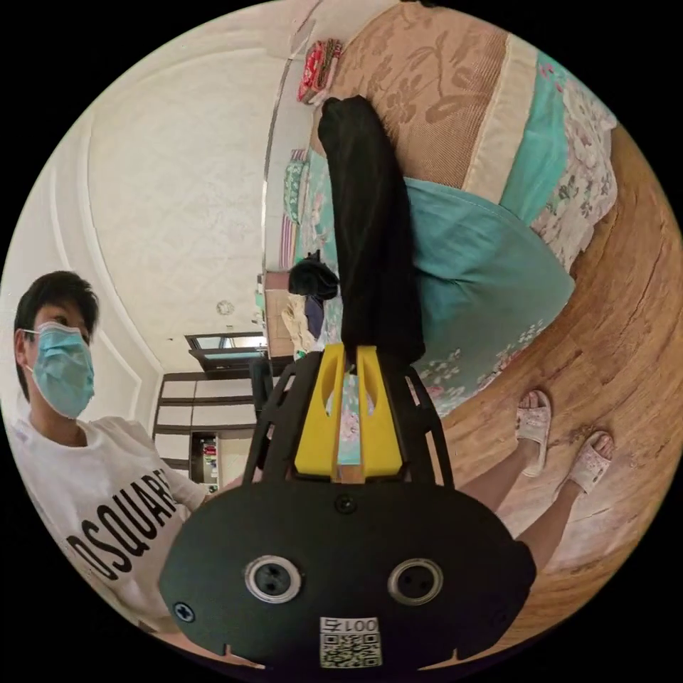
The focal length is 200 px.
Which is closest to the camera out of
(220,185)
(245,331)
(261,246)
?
(220,185)

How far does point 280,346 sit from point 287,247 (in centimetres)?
107.8

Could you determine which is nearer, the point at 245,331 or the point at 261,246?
the point at 261,246

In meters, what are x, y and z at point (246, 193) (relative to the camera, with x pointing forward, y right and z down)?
(1.230, -0.779, -1.261)

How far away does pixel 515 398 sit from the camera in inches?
19.27

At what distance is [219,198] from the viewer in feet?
3.892

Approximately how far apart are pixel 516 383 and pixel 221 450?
3387mm

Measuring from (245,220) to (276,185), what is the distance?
0.405 metres

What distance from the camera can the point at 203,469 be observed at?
2156mm

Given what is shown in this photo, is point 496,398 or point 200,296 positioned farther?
point 200,296

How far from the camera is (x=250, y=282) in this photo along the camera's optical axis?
1.908 metres

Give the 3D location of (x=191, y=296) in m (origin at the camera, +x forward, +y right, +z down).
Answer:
(1.805, -1.665, -0.570)

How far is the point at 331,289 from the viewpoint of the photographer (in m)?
0.498

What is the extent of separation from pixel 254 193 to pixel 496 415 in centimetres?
207.8

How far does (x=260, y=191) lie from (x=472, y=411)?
201.4 cm

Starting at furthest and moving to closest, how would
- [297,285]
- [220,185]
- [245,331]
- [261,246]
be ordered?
[245,331] → [261,246] → [220,185] → [297,285]

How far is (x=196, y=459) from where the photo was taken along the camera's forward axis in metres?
2.104

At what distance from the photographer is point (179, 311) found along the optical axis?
6.235 feet

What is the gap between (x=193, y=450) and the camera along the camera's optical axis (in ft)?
6.931

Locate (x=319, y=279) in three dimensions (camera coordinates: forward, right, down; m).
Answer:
(0.466, -0.054, -0.166)

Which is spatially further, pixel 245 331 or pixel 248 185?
pixel 245 331

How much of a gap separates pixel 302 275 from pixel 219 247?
66.84 inches

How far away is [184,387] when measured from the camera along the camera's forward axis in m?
2.560
